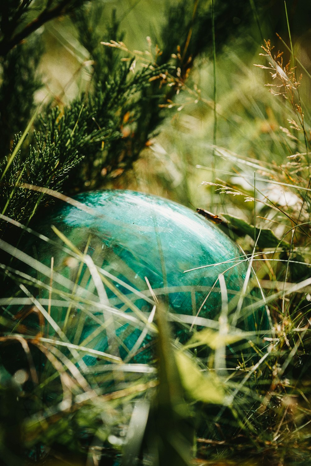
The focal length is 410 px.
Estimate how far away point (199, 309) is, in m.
0.357
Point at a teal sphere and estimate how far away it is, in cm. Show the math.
Position in the image: (134, 272)
Edges: (24, 249), (255, 296)
Apparent size = √((255 - 24)² + (296 - 249)²) = 236 px
Physical size ≈ 21.3 cm
Distance from the camera = focal length · physical size / apparent size = 410 · 21.3 / 236 = 37.0 cm
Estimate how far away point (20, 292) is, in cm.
36.6
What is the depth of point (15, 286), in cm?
37.0
